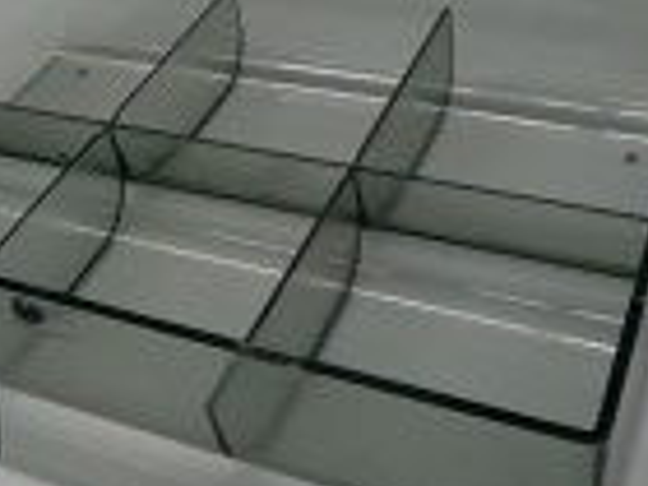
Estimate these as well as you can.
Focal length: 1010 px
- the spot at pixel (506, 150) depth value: 23.2 cm
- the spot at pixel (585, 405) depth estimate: 17.9 cm
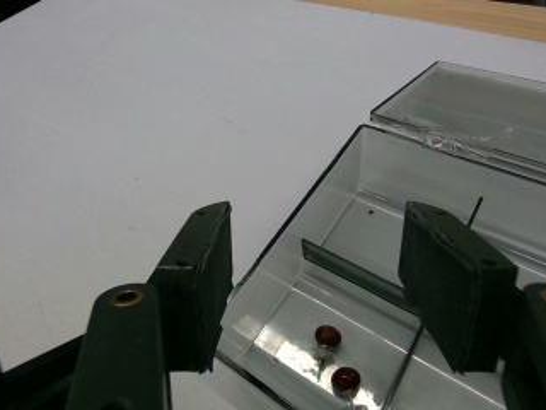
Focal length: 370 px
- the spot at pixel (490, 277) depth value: 6.9 cm
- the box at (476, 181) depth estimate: 15.9 cm
